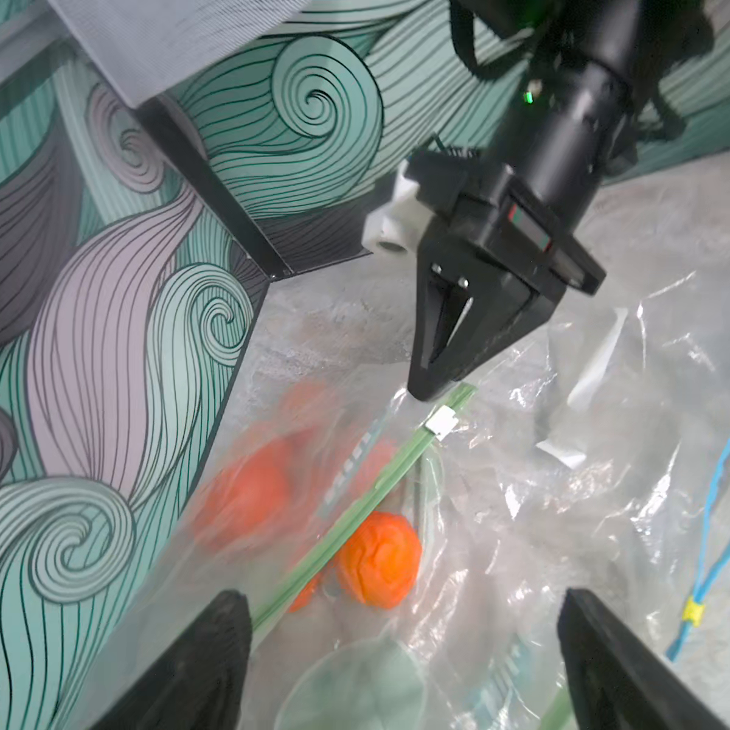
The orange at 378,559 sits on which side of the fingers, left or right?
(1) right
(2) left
2
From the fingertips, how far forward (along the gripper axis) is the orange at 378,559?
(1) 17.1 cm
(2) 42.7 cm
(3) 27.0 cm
1
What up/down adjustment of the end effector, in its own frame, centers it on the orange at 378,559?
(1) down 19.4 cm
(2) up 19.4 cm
1
